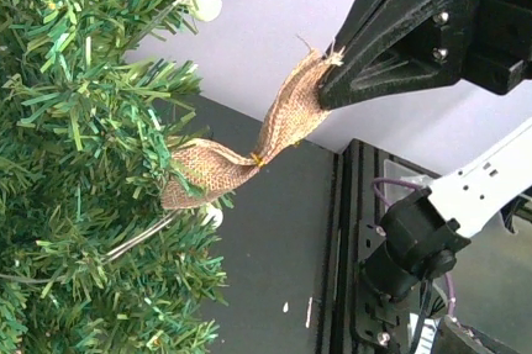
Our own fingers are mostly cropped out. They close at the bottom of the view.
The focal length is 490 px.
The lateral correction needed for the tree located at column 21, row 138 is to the left.
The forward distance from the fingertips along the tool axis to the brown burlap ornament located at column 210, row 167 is 13.8 cm.
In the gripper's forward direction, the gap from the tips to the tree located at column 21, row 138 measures 12.5 cm.
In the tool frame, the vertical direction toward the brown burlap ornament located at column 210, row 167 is down.
